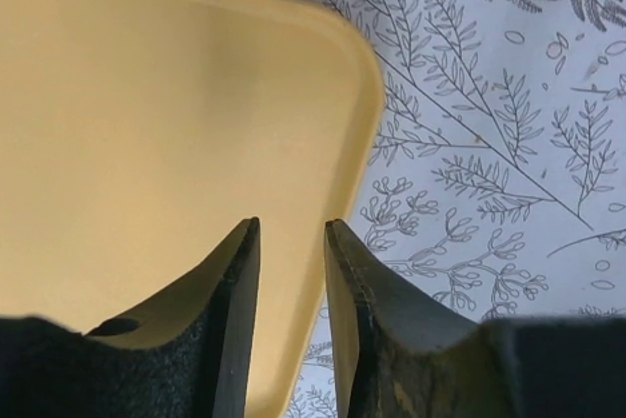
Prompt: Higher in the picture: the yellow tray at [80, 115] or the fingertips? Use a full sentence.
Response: In the picture, the yellow tray at [80, 115] appears higher than the fingertips.

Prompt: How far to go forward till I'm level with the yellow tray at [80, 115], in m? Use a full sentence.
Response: The along-axis distance from the fingertips to the yellow tray at [80, 115] works out to 0.064 m.

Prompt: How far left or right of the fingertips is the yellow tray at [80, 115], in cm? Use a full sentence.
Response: Taken left-right from the claw, the yellow tray at [80, 115] is located 8.3 cm left.

